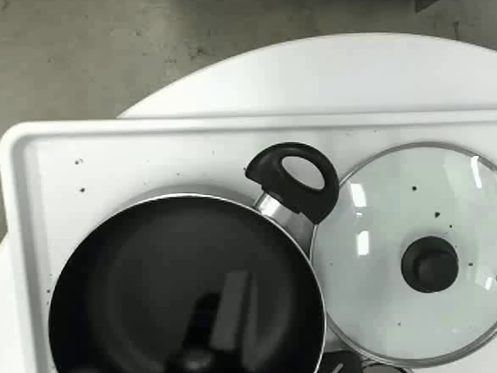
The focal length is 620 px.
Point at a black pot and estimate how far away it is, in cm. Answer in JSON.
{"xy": [153, 262], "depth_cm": 66.7}
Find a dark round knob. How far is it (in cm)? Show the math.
Position in the image: (431, 262)
Edge pixels: (401, 264), (458, 264)
Span in the image = 458 - 401 = 57 px
True span: about 6.0 cm
Depth = focal length * true span / span in the image = 620 * 6.0 / 57 = 65.3 cm
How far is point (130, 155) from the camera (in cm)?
64.0
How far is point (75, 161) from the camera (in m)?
0.635
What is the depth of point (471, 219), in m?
0.667
